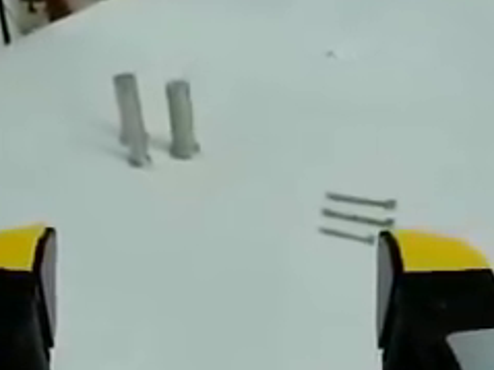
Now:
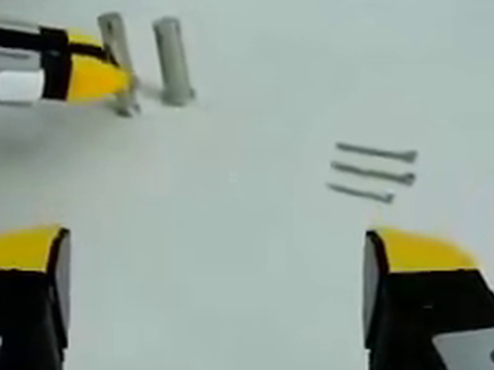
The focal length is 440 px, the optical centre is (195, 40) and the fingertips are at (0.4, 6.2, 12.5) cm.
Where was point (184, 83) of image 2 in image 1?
[190, 139]
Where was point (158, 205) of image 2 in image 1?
[168, 246]
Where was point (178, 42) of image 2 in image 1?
[187, 102]
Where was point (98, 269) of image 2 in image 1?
[101, 308]
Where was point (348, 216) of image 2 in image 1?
[337, 256]
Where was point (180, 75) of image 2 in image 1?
[187, 131]
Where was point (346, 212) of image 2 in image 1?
[335, 253]
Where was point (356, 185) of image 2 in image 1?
[344, 228]
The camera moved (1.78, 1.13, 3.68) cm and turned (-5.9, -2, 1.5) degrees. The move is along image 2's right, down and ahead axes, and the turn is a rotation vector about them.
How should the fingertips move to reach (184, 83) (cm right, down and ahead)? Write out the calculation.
Match in image 1: (190, 139)
Lens distortion: small
With the camera's turn undone = (190, 139) rotated by (5.9, 2, -1.5) degrees = (207, 92)
Disparity in x = 207 - 184 = 23 px
Pixels from centre = 207 - 195 = 12 px
Depth = (focal length · move right - pixels from centre · move ahead) / disparity = (440 · 1.78 - 12 · 3.68) / 23 = (783.2 - 44.16) / 23 = 739.04 / 23 = 32.1 cm
Right of the camera = (x - centre x) · depth / focal length = (184 - 195) · 32.1 / 440 = -0.8 cm
Down from the camera = (y - centre y) · depth / focal length = (83 - 40) · 32.1 / 440 = 3.1 cm
Offset = (right, down, depth) - fingertips = (-0.8, 3.1, 32.1) - (0.4, 6.2, 12.5) = (-1.2, -3.1, 19.6) cm
Between the fingers? no
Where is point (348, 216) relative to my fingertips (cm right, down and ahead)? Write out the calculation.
Match in image 1: (337, 256)
Lens distortion: too large to triangulate
Depth ≈ 21.3 cm
Right of the camera ≈ 8.2 cm
Down from the camera ≈ 9.5 cm
Offset = (right, down, depth) - fingertips = (8.2, 9.5, 21.3) - (0.4, 6.2, 12.5) = (7.8, 3.3, 8.8) cm
Between the fingers? no
